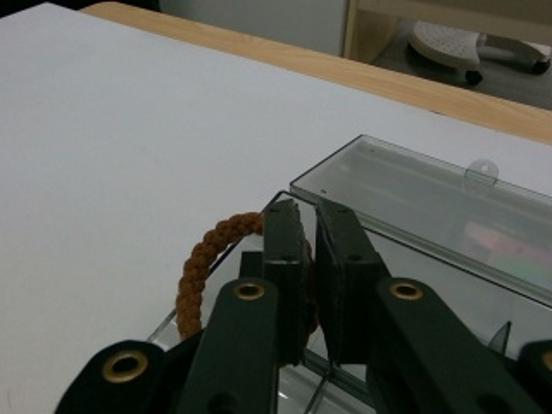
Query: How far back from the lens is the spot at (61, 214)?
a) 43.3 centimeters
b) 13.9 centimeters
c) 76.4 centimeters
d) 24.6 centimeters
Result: d) 24.6 centimeters
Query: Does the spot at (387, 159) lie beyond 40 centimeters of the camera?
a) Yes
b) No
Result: b) No
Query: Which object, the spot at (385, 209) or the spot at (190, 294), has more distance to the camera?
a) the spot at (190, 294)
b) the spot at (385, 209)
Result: b) the spot at (385, 209)
